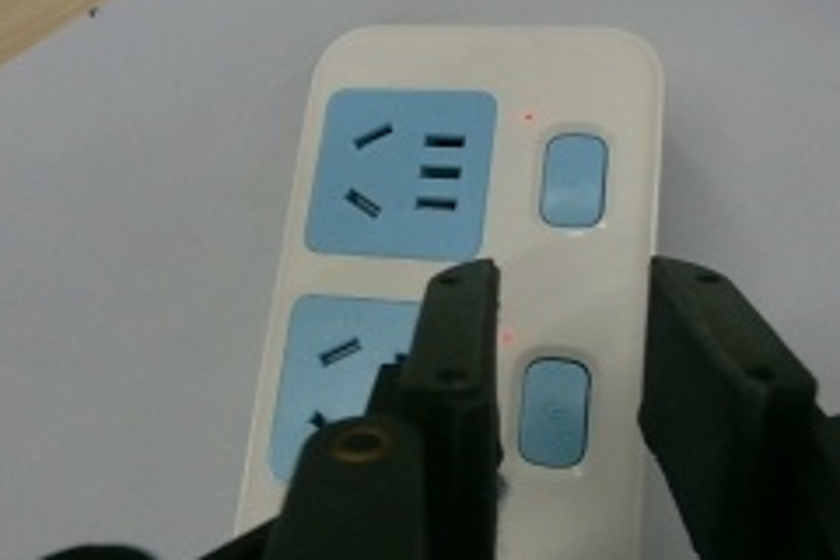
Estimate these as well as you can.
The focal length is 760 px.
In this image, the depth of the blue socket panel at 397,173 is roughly 146 mm.
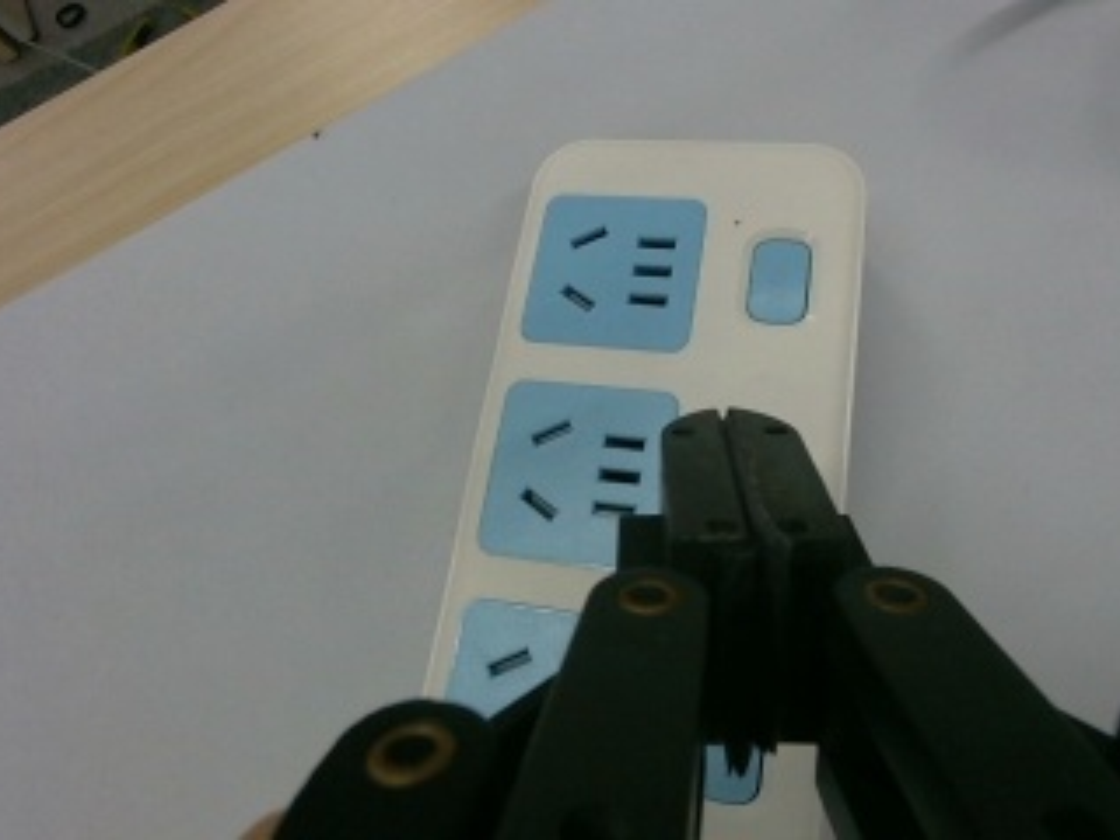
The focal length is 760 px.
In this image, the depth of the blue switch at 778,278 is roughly 149 mm.
